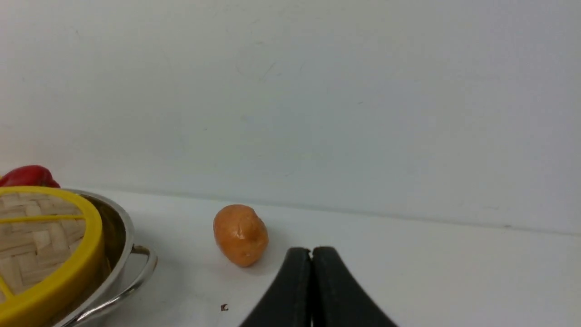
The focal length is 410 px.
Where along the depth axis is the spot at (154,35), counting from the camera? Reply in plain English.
The spot at (154,35) sits about 54.9cm away.
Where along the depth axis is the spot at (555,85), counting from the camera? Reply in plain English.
The spot at (555,85) sits about 48.0cm away.
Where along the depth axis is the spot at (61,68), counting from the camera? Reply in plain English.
The spot at (61,68) sits about 60.2cm away.
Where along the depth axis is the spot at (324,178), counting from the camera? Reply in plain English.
The spot at (324,178) sits about 59.7cm away.
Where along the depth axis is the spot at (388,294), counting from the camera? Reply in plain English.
The spot at (388,294) sits about 46.0cm away.
